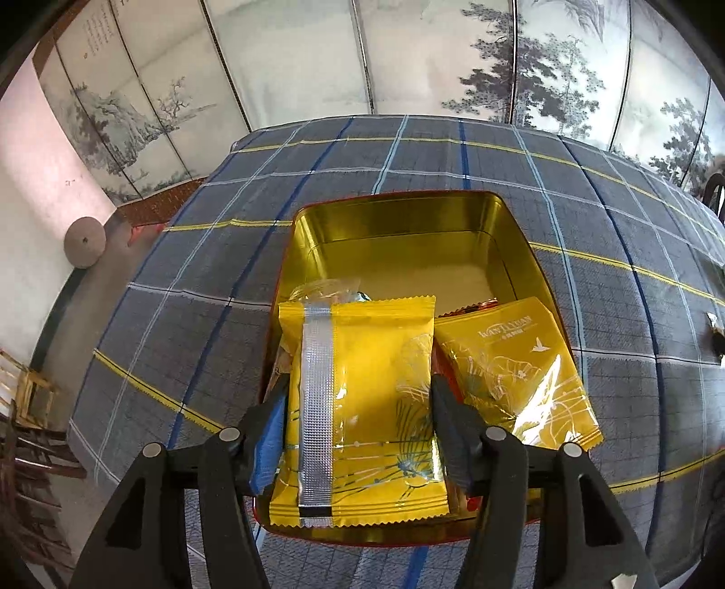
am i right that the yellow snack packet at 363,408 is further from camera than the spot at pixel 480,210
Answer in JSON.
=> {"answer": false}
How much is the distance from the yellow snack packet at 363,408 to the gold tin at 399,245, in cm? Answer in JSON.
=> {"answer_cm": 17.6}
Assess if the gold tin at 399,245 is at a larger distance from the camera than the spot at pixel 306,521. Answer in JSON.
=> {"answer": true}
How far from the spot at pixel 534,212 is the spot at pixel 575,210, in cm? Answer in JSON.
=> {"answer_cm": 6.7}
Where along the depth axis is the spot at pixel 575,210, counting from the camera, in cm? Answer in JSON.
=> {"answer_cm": 24.8}
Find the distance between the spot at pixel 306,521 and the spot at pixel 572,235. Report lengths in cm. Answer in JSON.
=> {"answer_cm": 32.7}
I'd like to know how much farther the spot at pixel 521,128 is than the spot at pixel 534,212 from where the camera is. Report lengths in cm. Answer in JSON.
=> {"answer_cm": 12.5}
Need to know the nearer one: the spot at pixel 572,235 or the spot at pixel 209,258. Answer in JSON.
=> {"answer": "spot at pixel 572,235"}
